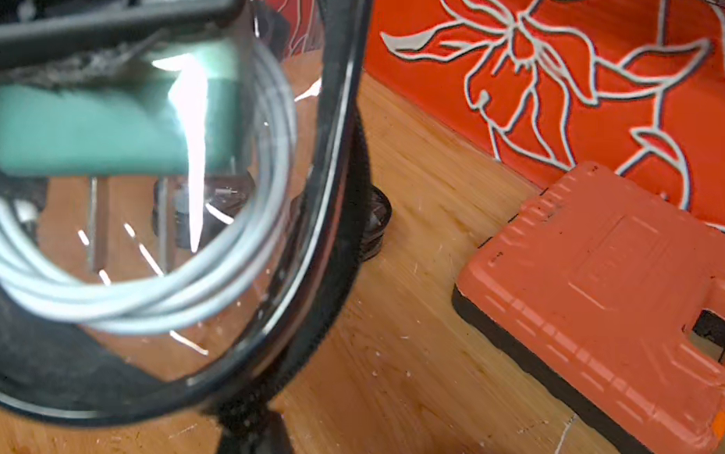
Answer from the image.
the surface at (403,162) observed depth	0.669 m
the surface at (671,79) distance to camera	0.593 m
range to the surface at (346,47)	0.084 m
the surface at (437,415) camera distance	0.443 m
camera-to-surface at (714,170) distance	0.604 m
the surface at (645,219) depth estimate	0.593 m
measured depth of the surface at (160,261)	0.086 m
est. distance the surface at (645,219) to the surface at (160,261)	0.591 m
